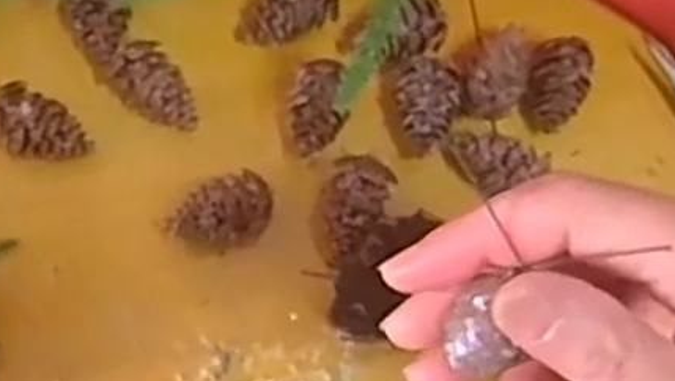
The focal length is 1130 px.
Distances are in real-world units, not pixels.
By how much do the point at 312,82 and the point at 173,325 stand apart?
0.096 m

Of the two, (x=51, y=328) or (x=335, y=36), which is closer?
(x=51, y=328)

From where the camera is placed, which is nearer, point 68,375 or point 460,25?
point 68,375

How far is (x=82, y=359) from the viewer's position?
369 millimetres

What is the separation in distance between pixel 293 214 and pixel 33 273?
9.1 centimetres

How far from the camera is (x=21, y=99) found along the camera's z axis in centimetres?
37.1

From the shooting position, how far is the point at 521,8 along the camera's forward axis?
0.437 meters

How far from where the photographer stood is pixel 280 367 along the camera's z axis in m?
0.381

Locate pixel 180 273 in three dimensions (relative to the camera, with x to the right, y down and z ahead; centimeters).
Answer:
(-5.4, 2.8, 38.5)

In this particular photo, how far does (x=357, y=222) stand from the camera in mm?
383

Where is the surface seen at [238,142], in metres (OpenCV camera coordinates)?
(-0.035, -0.017, 0.404)

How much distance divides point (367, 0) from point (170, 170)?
0.095 meters

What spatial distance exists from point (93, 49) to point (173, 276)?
0.276 ft

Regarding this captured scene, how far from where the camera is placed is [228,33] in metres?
0.418

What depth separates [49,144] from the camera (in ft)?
1.221

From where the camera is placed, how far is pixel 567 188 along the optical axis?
240 millimetres

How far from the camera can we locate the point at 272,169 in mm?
401

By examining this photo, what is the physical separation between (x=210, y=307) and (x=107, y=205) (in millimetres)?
51

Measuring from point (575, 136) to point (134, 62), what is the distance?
0.169 metres

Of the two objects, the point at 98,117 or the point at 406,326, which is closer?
the point at 406,326

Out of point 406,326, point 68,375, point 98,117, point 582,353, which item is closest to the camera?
point 582,353

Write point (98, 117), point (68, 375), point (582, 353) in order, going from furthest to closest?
point (98, 117), point (68, 375), point (582, 353)

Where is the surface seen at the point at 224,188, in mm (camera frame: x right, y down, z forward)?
(-38, -1, 376)
